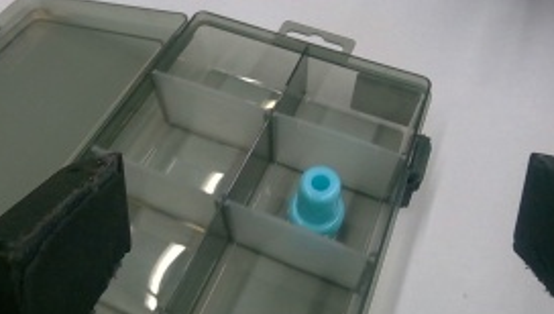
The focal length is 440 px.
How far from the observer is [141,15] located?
25.8 centimetres

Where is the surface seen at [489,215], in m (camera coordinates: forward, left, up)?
(0.218, -0.106, -0.029)

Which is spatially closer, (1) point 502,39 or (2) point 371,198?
(2) point 371,198

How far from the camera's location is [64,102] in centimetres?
25.2

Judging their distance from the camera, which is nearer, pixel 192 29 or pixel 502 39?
pixel 192 29

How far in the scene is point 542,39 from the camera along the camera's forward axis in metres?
0.285

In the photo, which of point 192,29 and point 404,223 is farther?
point 192,29

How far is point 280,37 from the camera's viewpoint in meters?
0.225

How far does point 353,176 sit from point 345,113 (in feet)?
0.165

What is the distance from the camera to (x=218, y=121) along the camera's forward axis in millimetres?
222

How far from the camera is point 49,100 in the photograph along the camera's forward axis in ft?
0.829

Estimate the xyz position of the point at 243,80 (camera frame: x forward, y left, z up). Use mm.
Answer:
(261, 20, 46)

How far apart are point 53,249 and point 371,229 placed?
0.168 metres

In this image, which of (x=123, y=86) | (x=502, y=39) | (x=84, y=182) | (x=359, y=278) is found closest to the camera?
(x=84, y=182)

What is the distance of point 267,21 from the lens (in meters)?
0.294

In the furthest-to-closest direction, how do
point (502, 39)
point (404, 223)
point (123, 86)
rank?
point (502, 39) → point (123, 86) → point (404, 223)

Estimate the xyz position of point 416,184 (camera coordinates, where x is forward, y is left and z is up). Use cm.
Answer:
(19.6, -6.2, -1.2)

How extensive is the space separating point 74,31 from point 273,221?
200 mm

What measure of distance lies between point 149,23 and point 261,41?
73 millimetres

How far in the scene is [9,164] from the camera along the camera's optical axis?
23.0 centimetres

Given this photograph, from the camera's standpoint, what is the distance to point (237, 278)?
199 millimetres

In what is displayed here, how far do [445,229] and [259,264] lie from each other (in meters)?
0.091

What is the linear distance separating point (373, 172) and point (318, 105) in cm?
6.4
